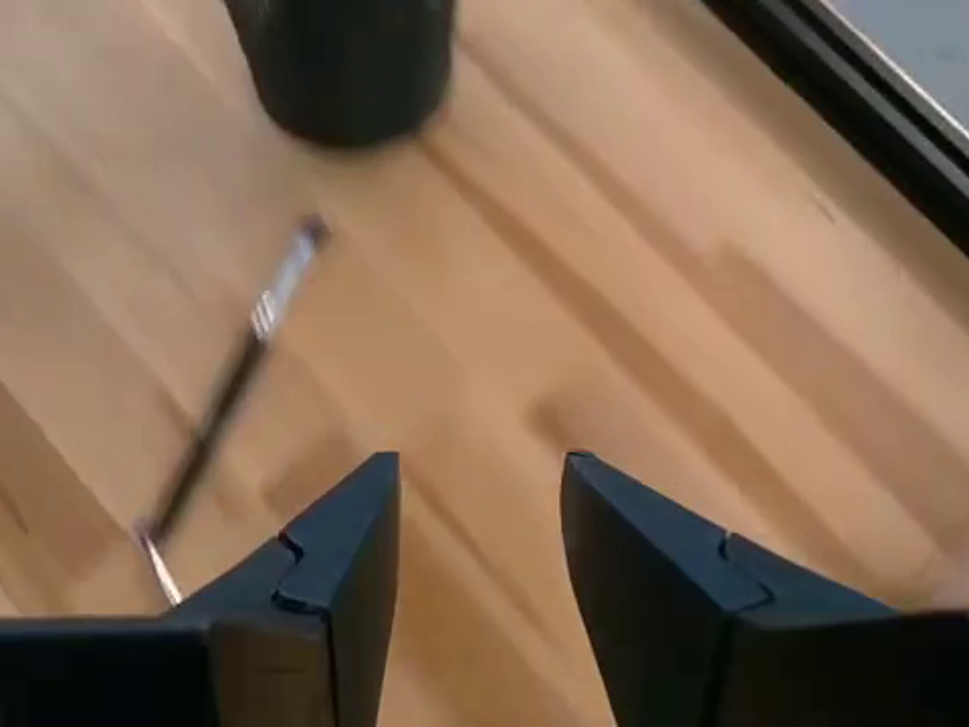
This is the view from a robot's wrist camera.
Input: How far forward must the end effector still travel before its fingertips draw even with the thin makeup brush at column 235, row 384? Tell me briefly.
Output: Roughly 13.0 centimeters.
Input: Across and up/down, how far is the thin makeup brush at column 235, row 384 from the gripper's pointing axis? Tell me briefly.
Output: Move 8.3 centimeters to the left and 3.7 centimeters down.
